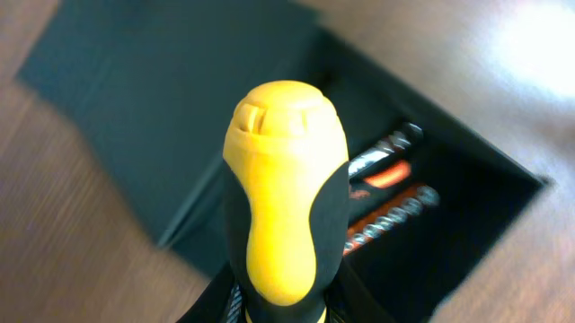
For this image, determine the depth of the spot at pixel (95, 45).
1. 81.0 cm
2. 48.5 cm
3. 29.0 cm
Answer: 3
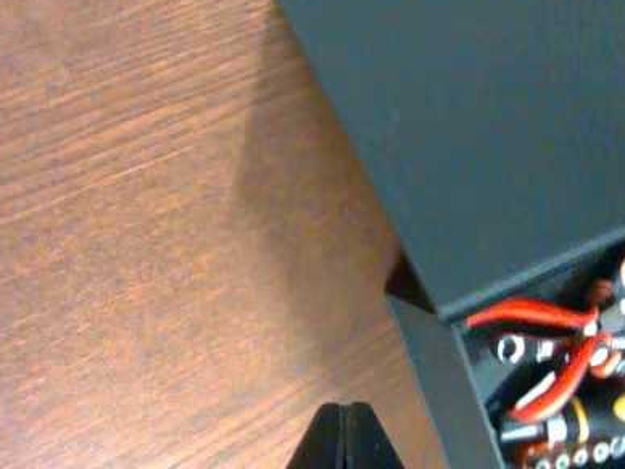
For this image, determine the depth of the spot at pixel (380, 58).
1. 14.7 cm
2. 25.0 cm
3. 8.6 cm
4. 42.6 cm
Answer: 2
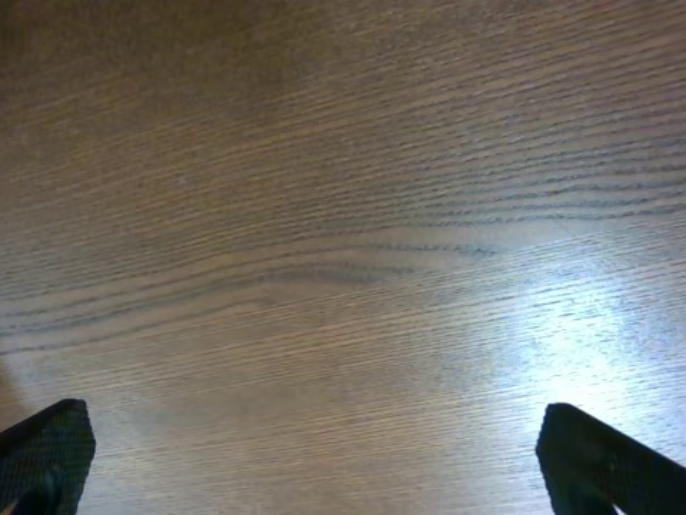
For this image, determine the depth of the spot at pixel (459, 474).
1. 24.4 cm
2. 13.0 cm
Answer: 1
